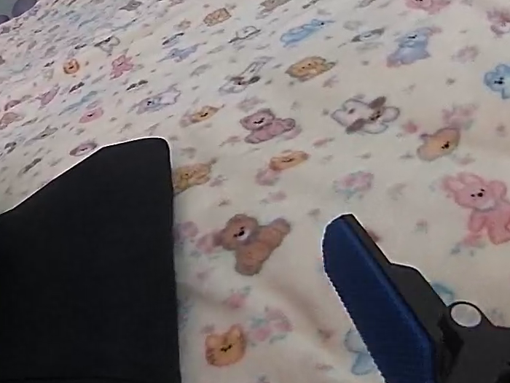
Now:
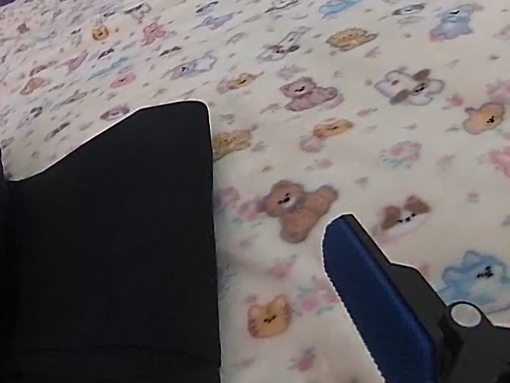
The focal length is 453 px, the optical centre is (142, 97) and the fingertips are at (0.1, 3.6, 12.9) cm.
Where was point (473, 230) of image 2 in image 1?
[421, 258]
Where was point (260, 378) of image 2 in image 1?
out of view
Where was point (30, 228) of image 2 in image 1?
[4, 263]
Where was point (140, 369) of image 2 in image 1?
out of view
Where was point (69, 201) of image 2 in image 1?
[40, 236]
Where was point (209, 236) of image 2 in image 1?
[169, 268]
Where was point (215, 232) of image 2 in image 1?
[174, 265]
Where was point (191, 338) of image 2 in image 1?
[153, 366]
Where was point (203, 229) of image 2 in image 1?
[165, 262]
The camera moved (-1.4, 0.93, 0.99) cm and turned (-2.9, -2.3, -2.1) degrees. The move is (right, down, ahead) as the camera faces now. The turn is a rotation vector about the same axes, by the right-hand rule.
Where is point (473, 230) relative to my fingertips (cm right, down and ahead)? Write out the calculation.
Match in image 1: (421, 258)
Lens distortion: too large to triangulate
Depth by eye ≈ 13.7 cm
Right of the camera ≈ 13.0 cm
Down from the camera ≈ 5.2 cm
Offset = (right, down, depth) - fingertips = (13.0, 5.2, 13.7) - (0.1, 3.6, 12.9) = (12.9, 1.6, 0.8) cm
Between the fingers? no
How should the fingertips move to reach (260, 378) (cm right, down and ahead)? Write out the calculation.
Match in image 1: out of view, so can't triangulate
Depth by eye ≈ 14.2 cm
Right of the camera ≈ 4.4 cm
Down from the camera ≈ 10.6 cm
Offset = (right, down, depth) - fingertips = (4.4, 10.6, 14.2) - (0.1, 3.6, 12.9) = (4.3, 7.0, 1.3) cm
Between the fingers? no
